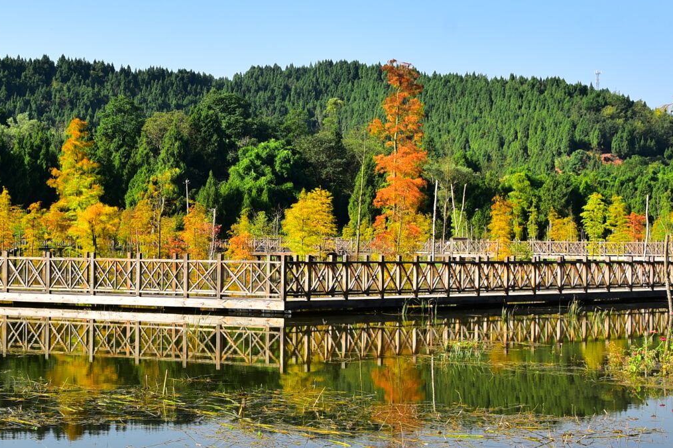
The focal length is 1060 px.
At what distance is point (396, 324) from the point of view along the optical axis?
26015mm

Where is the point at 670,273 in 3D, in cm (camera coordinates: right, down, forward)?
(1226, 182, 3985)

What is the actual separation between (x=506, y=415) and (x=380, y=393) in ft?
7.07

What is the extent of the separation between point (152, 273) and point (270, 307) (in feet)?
14.0

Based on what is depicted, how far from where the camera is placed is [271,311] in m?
27.1

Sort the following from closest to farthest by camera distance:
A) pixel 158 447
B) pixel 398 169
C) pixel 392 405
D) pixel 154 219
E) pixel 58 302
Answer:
pixel 158 447 < pixel 392 405 < pixel 58 302 < pixel 398 169 < pixel 154 219

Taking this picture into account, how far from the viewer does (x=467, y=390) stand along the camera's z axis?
15116 mm

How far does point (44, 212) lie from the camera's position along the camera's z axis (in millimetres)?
58350

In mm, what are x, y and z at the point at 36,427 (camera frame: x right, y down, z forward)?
(-3388, 2303, 11754)

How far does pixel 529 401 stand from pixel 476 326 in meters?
11.8

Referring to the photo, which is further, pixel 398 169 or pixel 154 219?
pixel 154 219

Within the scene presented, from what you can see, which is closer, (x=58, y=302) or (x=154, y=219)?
(x=58, y=302)

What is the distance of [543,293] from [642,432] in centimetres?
2309

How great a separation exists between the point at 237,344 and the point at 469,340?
500 centimetres

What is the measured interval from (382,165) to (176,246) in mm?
16305

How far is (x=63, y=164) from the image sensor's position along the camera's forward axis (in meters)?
43.9

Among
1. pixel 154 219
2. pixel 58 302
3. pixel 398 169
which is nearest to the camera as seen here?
pixel 58 302

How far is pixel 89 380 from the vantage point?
1565 centimetres

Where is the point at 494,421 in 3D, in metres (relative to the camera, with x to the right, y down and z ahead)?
(1.85, 2.33, 12.62)

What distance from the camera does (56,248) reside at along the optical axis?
48.5m

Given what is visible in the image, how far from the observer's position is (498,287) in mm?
33834

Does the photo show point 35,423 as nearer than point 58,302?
Yes

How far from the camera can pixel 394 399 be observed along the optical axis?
14223 millimetres
